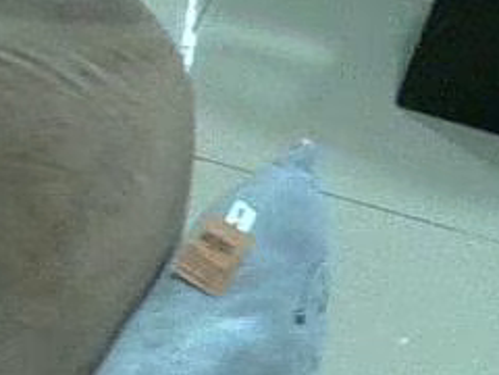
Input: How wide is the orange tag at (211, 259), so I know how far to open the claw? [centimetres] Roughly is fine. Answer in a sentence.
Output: The estimated width of the orange tag at (211, 259) is 4 cm.
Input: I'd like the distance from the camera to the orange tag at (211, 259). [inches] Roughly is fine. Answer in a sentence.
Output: The z-distance from the camera to the orange tag at (211, 259) is 21 in.
